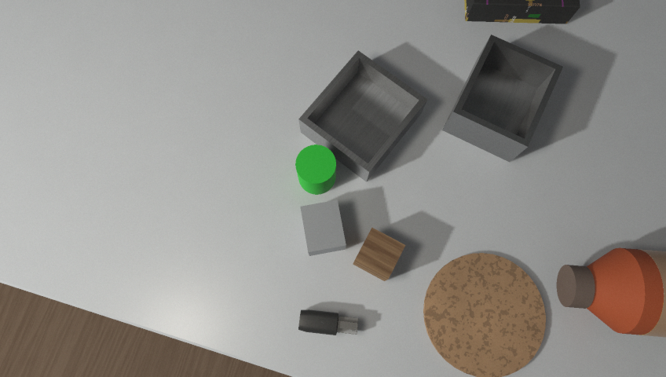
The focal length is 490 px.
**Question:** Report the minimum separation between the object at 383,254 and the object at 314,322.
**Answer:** 3.5 centimetres

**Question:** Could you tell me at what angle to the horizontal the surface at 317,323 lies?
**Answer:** 1°

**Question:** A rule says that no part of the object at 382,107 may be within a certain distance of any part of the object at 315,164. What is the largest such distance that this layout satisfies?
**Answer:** 0.6 centimetres

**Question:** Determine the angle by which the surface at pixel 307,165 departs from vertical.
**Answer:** 90°

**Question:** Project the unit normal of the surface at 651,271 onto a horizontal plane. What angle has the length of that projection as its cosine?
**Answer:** 67°

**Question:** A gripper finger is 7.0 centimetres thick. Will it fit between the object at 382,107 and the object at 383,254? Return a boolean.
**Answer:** False

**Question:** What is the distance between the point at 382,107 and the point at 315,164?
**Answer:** 8.6 centimetres

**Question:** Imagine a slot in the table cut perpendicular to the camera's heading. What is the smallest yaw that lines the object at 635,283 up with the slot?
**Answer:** 5°

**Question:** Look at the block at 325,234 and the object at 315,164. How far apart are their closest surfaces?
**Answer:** 1.3 centimetres

